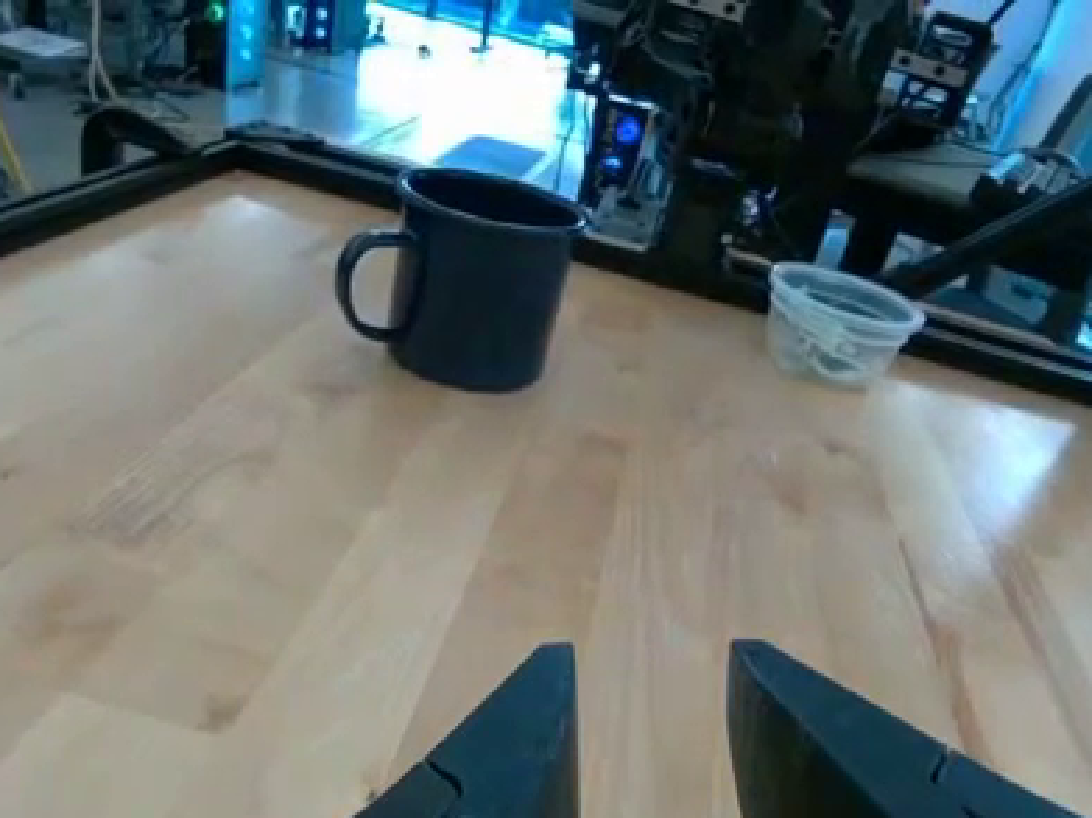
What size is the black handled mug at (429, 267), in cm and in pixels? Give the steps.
Actual span ≈ 10.9 cm
Endpoints: (347, 244), (556, 305)
Span in pixels = √((556 - 347)² + (305 - 244)²) = 218 px
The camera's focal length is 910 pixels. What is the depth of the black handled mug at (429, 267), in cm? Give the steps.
Distance = focal length · actual span / span in pixels = 910 · 10.9 / 218 = 45.5 cm
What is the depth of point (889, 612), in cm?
39.0
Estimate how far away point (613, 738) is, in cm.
28.9
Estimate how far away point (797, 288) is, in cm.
64.7
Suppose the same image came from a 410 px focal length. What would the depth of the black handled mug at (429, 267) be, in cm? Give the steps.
Distance = focal length · actual span / span in pixels = 410 · 10.9 / 218 = 20.5 cm
